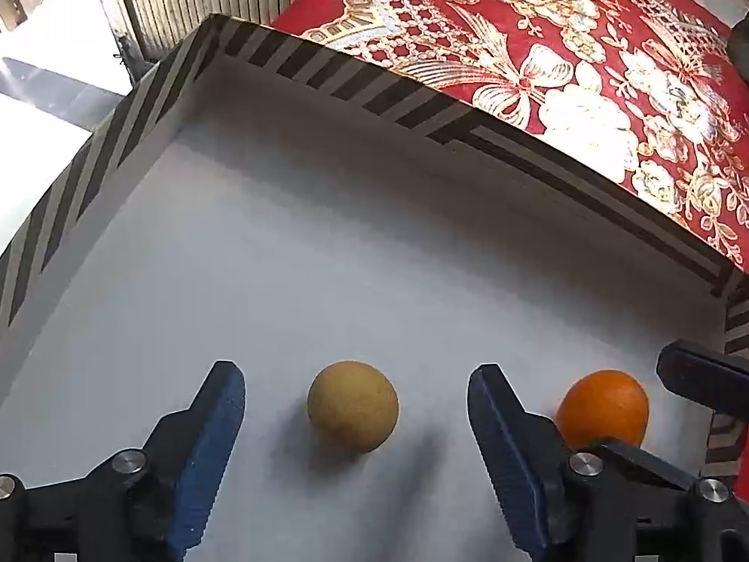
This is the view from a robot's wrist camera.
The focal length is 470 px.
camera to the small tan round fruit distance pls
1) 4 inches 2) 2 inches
1
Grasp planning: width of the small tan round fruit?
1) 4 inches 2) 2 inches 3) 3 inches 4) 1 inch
4
